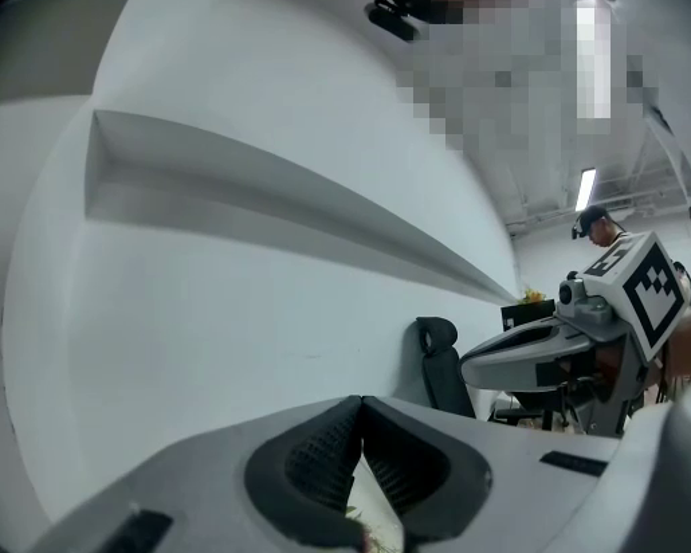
- excess range of pixel (269, 216) relative to pixel (181, 299): 0.175 m
- excess range of pixel (463, 171) relative to pixel (376, 193): 1.043 m
- excess range of pixel (519, 248) relative to pixel (430, 322): 3.092 m
- sensor-to-pixel (270, 282) distance: 0.523 m
